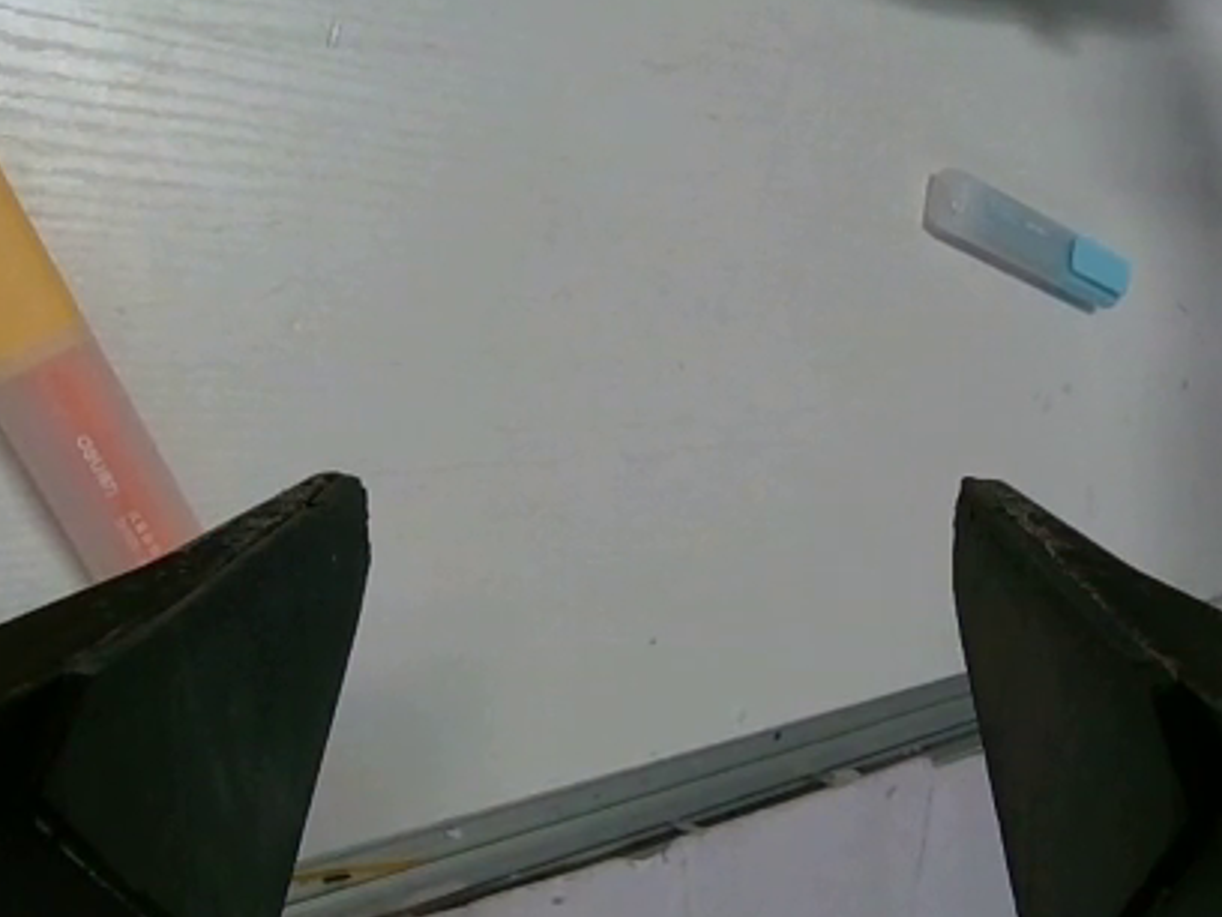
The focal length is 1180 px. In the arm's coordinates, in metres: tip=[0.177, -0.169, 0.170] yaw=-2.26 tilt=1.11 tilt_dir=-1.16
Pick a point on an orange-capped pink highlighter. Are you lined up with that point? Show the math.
Orange-capped pink highlighter: pixel (31, 361)
Going straight down, the gripper lands at: (207, 463)
Gap right in the picture ≈ -0.040 m
Gap up in the picture ≈ 0.022 m
Picture right, in the arm's axes = (cos(yaw), sin(yaw)) = (cos(-2.26), sin(-2.26)) = (-0.636, -0.772)
Picture up, in the arm's axes = (-sin(yaw), cos(yaw)) = (0.772, -0.636)
Move = gap right × picture right + gap up × picture up = -0.040 × (-0.636, -0.772) + 0.022 × (0.772, -0.636) = (0.042, 0.017) m
Target = tip + move = (0.177, -0.169) + (0.042, 0.017) = (0.219, -0.152) m
Length of the move = √(0.042² + 0.017²) = 0.045 m
Lined up (within 0.02 m)? 0.045 ≥ 0.02, so no
